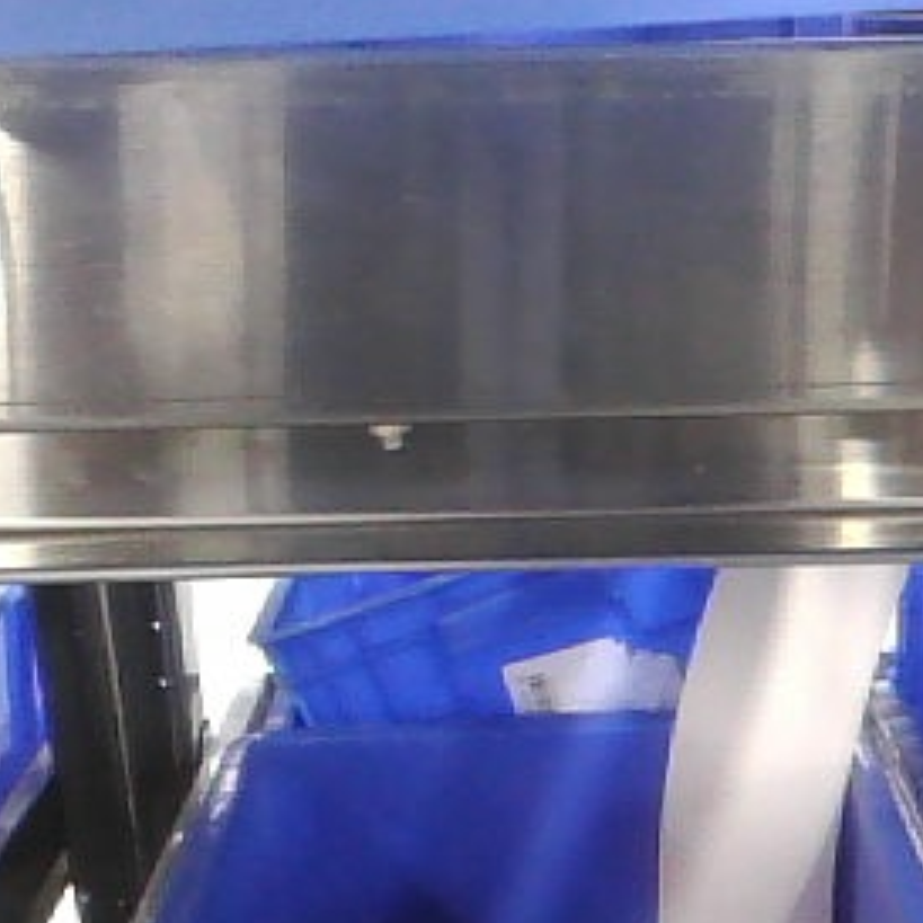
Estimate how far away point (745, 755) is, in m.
0.900
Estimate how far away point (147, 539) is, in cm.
35.0
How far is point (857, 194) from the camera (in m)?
0.306
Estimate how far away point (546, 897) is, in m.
0.943
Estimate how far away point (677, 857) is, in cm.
93.1
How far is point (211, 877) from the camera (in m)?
0.794
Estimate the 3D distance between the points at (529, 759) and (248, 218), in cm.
65.7
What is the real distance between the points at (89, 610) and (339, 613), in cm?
33.2
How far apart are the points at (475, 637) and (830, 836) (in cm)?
22.6
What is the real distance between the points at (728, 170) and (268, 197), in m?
0.084
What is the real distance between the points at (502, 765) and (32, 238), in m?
0.656
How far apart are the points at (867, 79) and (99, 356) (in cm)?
15.0
